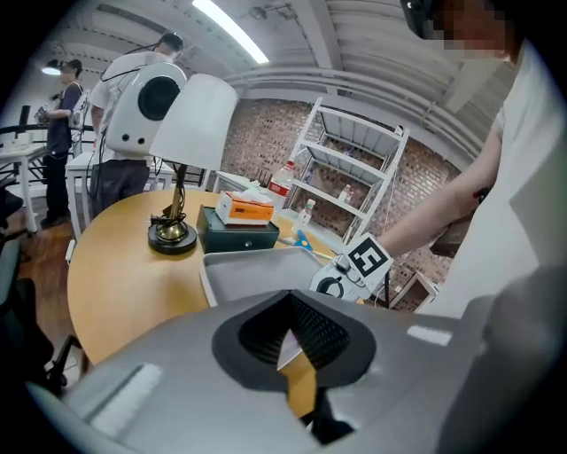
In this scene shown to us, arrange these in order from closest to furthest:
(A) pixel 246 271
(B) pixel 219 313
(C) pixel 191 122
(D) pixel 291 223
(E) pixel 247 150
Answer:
(B) pixel 219 313 < (C) pixel 191 122 < (A) pixel 246 271 < (D) pixel 291 223 < (E) pixel 247 150

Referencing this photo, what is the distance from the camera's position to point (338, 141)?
1.633 m

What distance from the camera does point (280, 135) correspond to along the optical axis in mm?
1986

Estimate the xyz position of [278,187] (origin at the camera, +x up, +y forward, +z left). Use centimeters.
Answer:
(17.2, 57.9, 3.2)

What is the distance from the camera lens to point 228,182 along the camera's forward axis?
5.494 ft

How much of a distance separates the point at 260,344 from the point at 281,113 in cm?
275.6

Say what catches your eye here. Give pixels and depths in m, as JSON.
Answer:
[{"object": "tray", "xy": [234, 271], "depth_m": 0.296}]

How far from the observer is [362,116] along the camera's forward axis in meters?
1.443

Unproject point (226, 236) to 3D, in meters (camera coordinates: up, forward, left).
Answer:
(-0.026, 0.336, 0.157)

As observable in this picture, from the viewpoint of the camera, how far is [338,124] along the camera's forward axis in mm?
1261

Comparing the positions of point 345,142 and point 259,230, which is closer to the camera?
point 259,230

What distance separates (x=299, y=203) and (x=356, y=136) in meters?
1.199

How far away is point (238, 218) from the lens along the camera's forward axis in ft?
1.215

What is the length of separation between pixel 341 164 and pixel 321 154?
262 millimetres

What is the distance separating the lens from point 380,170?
1450 mm

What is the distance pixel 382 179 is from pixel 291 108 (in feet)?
6.382

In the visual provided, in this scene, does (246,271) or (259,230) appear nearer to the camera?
(246,271)

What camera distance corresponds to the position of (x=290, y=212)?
1737mm
